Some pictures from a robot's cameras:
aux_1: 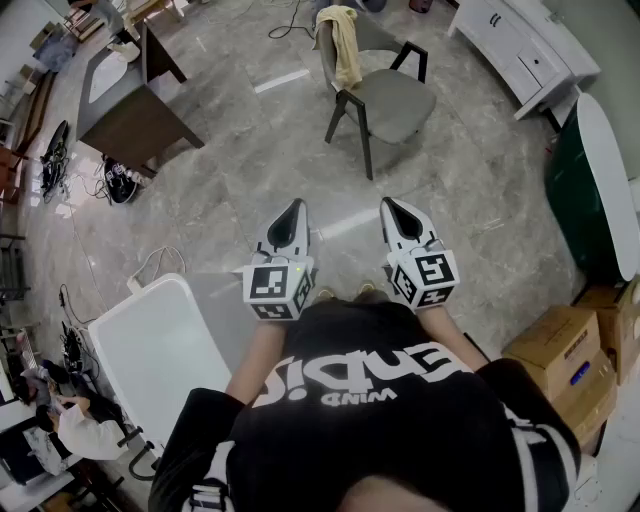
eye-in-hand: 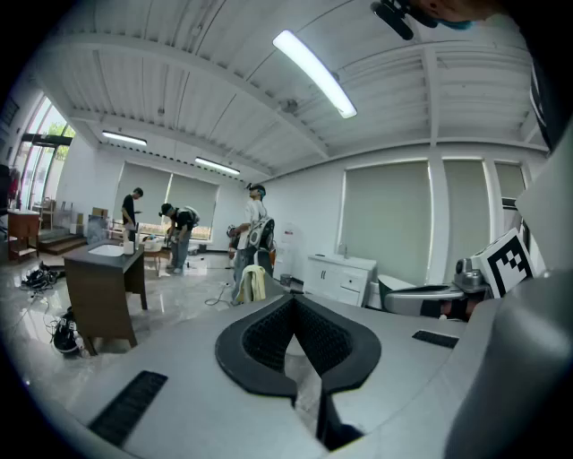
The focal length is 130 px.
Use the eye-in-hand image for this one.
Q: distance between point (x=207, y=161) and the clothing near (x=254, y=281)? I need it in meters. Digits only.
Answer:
3.1
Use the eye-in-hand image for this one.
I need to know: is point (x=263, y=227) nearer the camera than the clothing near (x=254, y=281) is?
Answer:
no
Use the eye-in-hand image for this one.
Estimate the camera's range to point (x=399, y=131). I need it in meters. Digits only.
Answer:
1.5
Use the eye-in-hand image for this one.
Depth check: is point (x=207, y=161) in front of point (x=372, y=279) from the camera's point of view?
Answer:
no
